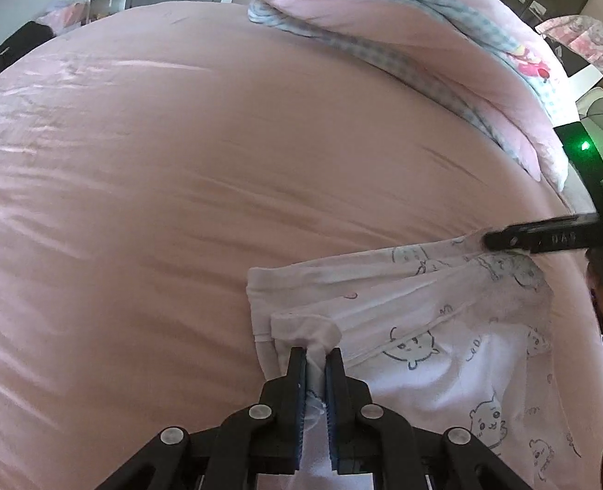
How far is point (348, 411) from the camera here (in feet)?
0.24

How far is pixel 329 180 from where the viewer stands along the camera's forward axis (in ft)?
0.70

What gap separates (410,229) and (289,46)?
43.8 cm

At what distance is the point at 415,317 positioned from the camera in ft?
0.50

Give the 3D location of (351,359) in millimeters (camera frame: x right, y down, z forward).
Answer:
(24, 55, 129)

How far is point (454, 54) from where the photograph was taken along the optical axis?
1.373 ft

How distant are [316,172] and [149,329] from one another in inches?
6.28

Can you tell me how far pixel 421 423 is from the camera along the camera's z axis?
4.58 inches

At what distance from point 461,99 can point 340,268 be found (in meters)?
0.58

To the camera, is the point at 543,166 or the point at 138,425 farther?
the point at 543,166

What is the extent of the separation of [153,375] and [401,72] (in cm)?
64.6

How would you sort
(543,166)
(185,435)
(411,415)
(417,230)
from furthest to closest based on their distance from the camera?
(543,166), (417,230), (411,415), (185,435)

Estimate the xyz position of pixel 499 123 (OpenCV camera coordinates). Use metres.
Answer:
(0.444, -0.297, 0.493)

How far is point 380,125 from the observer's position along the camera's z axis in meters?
0.32

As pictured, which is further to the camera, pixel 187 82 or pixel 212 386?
pixel 187 82

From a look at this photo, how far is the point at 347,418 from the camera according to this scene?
2.74 inches

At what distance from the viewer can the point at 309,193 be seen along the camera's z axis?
0.20m

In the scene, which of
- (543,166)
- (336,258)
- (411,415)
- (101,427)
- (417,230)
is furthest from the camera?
(543,166)

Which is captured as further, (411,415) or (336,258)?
(336,258)

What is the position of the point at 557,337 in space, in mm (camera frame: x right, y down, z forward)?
(280, 91, 204)

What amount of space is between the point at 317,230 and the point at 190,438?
137mm

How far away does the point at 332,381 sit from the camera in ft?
0.29

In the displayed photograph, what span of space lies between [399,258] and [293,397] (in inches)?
4.89
